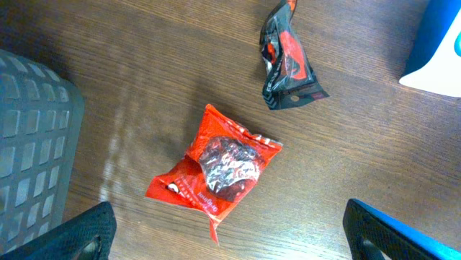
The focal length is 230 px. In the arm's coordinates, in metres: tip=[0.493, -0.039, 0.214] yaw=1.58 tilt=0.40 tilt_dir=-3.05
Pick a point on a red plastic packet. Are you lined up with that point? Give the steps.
Red plastic packet: at (212, 179)
Going straight down, the gripper lands at: (235, 151)
Gap right in the picture ~ -0.028 m
Gap up in the picture ~ -0.036 m
Picture right, in the arm's axes = (cos(yaw), sin(yaw)) = (cos(1.58), sin(1.58)) = (-0.009, 1.000)
Picture up, in the arm's axes = (-sin(yaw), cos(yaw)) = (-1.000, -0.009)
Move = gap right * picture right + gap up * picture up = -0.028 * (-0.009, 1.000) + (-0.036) * (-1.000, -0.009) = (0.036, -0.028) m
Target = tip + move = (0.493, -0.039) + (0.036, -0.028) = (0.529, -0.067) m
Distance to move = sqrt(0.036**2 + (-0.028)**2) = 0.046 m
Lined up (within 0.02 m)? 0.046 >= 0.02, so no
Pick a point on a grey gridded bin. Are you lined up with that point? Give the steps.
Grey gridded bin: at (40, 98)
Going straight down, the gripper lands at: (235, 151)
Gap right in the picture ~ -0.191 m
Gap up in the picture ~ 0.057 m
Picture right, in the arm's axes = (cos(yaw), sin(yaw)) = (cos(1.58), sin(1.58)) = (-0.009, 1.000)
Picture up, in the arm's axes = (-sin(yaw), cos(yaw)) = (-1.000, -0.009)
Move = gap right * picture right + gap up * picture up = -0.191 * (-0.009, 1.000) + 0.057 * (-1.000, -0.009) = (-0.055, -0.192) m
Target = tip + move = (0.493, -0.039) + (-0.055, -0.192) = (0.438, -0.231) m
Distance to move = sqrt((-0.055)**2 + (-0.192)**2) = 0.200 m
Lined up (within 0.02 m)? 0.200 >= 0.02, so no
